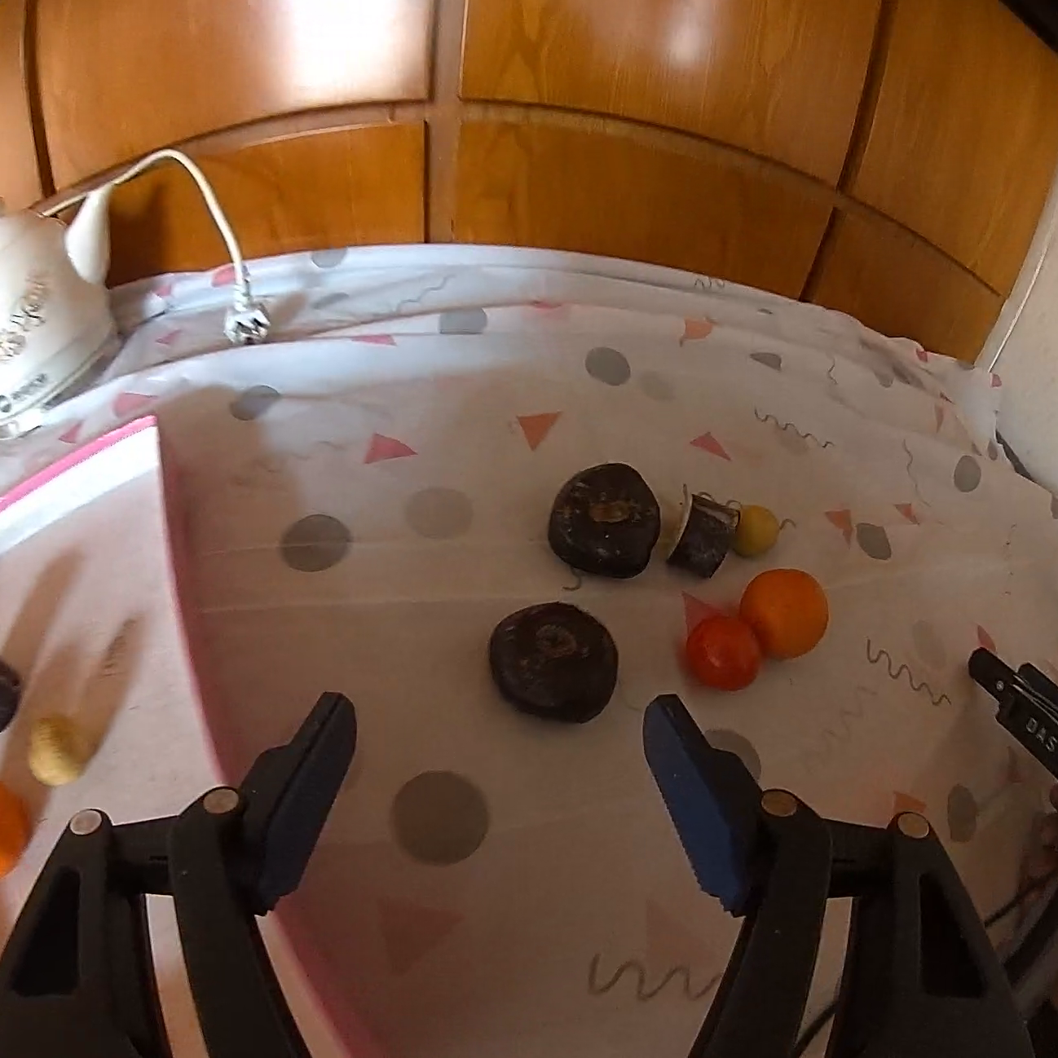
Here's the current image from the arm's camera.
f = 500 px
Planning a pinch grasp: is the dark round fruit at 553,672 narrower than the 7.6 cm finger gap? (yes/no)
Yes
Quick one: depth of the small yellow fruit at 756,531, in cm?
Around 21 cm
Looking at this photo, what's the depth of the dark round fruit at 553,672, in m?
Around 0.16 m
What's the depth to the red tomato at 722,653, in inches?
Around 7 in
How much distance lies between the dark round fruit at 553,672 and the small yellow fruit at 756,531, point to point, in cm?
Around 13 cm
